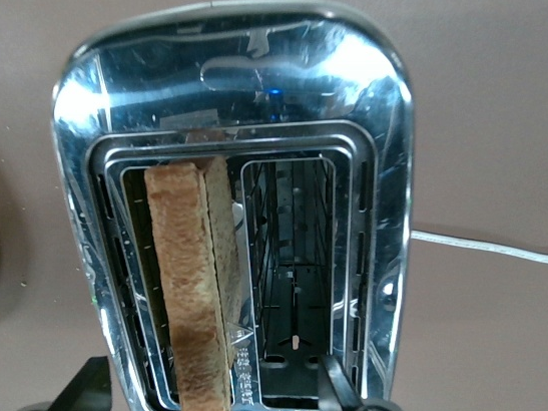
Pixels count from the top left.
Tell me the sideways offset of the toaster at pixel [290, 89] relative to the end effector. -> 1 in to the right.
